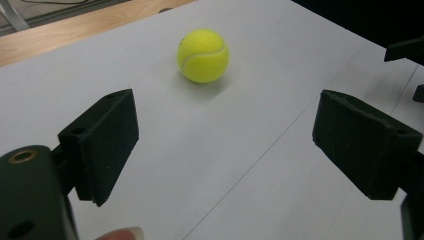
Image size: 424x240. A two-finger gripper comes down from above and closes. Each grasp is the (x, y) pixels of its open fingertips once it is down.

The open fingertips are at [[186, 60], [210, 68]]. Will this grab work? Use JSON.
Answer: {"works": false, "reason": "too_narrow"}

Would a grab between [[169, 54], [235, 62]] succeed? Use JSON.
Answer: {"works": true}

